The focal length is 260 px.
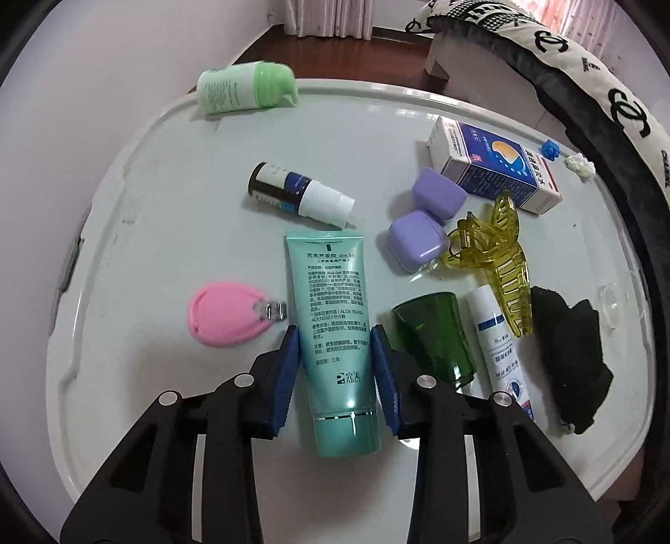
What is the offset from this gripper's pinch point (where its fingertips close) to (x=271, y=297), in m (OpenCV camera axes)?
(-0.034, -0.022, 0.001)

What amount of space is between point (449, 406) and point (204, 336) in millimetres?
113

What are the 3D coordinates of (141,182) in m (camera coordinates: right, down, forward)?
(-0.162, -0.075, 0.158)

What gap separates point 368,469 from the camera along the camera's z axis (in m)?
0.099

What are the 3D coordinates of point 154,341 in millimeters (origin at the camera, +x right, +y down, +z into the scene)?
(-103, 39, 115)

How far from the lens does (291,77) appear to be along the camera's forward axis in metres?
0.177

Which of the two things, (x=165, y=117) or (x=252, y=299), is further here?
(x=165, y=117)

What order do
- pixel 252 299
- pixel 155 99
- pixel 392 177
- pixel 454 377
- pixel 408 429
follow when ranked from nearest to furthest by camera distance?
pixel 408 429 → pixel 454 377 → pixel 252 299 → pixel 392 177 → pixel 155 99

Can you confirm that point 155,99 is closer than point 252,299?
No

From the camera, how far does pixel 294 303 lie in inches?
5.19

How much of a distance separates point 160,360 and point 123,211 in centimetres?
12.4

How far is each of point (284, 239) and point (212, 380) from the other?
88 mm

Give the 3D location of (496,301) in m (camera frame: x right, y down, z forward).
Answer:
(0.090, 0.017, 0.124)

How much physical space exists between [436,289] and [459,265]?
0.019m

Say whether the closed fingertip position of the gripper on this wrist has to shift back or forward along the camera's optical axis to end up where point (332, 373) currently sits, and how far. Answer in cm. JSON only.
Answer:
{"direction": "back", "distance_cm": 2.7}

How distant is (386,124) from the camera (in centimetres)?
19.6

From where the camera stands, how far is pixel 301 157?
173 mm

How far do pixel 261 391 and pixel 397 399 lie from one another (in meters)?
0.044

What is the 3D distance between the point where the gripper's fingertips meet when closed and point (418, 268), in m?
0.060

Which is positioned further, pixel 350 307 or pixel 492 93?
pixel 492 93

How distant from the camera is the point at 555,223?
0.572ft

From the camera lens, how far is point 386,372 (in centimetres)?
8.5

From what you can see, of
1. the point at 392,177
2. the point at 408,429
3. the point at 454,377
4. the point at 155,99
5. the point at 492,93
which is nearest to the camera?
the point at 408,429

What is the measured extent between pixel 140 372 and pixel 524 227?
0.287 m

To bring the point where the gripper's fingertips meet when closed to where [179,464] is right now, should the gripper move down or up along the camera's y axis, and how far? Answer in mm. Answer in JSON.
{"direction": "down", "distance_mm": 19}

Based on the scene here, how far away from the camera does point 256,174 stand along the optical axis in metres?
0.138

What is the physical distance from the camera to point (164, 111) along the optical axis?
0.192 meters
